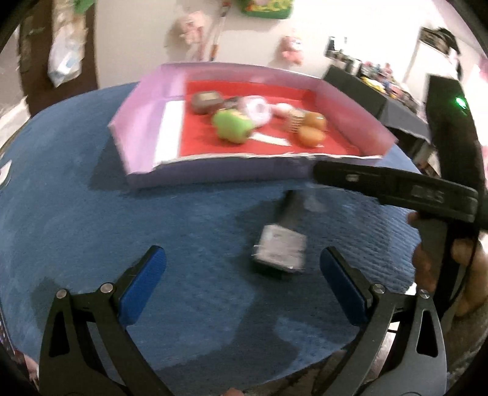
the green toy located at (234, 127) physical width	4.5 centimeters
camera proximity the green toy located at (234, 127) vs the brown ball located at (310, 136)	The green toy
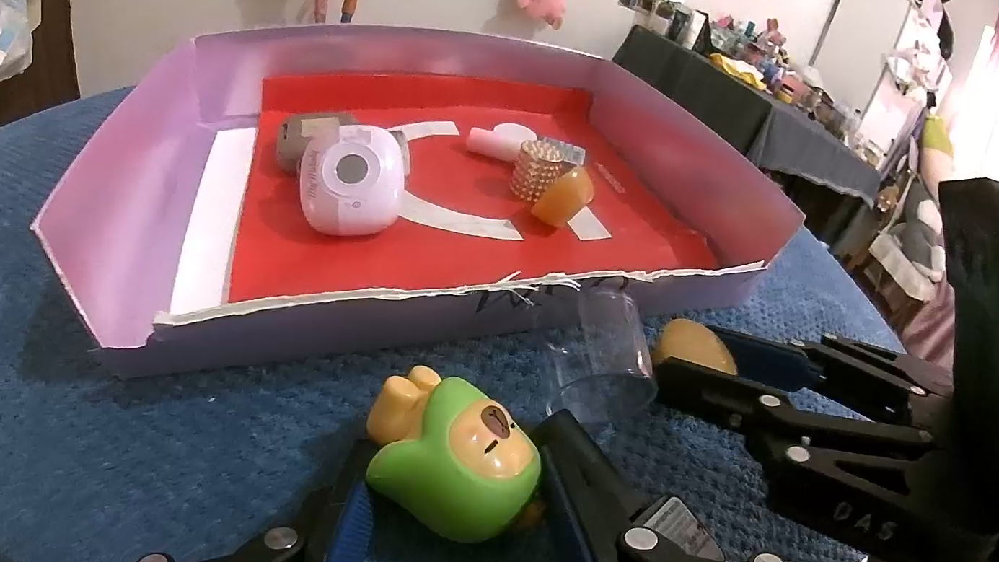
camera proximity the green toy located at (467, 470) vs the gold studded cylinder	The green toy
